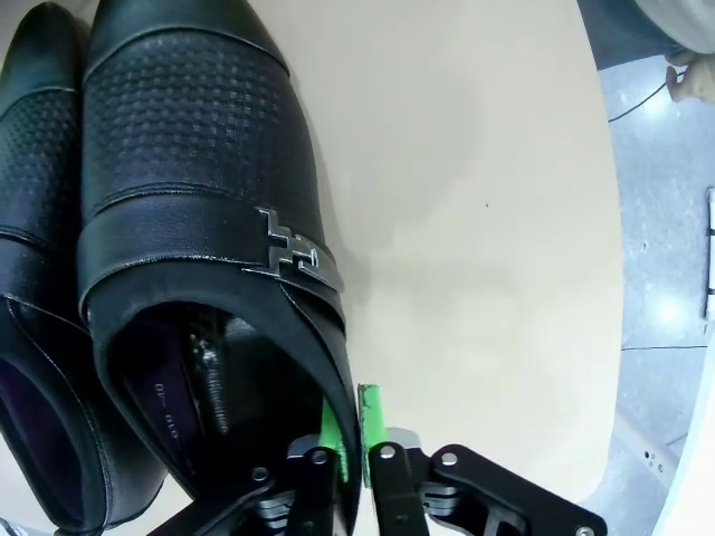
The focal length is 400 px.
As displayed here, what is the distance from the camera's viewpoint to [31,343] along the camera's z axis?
0.108 meters

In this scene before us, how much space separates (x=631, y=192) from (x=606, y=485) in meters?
1.140

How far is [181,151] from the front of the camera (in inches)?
4.04

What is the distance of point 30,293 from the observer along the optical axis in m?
0.112

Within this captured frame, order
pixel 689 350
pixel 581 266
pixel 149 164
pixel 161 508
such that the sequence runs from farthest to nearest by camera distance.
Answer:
pixel 689 350, pixel 161 508, pixel 581 266, pixel 149 164

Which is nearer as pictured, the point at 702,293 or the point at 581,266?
the point at 581,266

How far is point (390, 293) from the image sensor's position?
197 mm

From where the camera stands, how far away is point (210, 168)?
10.4 cm

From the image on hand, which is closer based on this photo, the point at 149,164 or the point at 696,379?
the point at 149,164

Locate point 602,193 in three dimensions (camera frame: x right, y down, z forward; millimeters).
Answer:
(131, -45, 186)

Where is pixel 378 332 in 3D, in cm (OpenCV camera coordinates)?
(1.1, 2.7, 20.2)

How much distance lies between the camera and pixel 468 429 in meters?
0.216

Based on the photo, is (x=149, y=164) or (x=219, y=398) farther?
(x=219, y=398)

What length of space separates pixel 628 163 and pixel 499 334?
1203 mm

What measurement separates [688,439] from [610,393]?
0.144 metres

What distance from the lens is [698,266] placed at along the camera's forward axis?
1.100 meters

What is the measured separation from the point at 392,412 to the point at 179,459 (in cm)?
12.7

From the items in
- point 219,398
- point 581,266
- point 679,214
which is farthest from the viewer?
point 679,214

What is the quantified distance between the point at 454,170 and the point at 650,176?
4.197ft

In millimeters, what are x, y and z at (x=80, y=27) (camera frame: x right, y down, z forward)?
(-157, -143, 160)

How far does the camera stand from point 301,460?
9.9cm

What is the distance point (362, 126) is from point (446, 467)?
0.484ft

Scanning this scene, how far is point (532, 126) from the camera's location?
179 millimetres
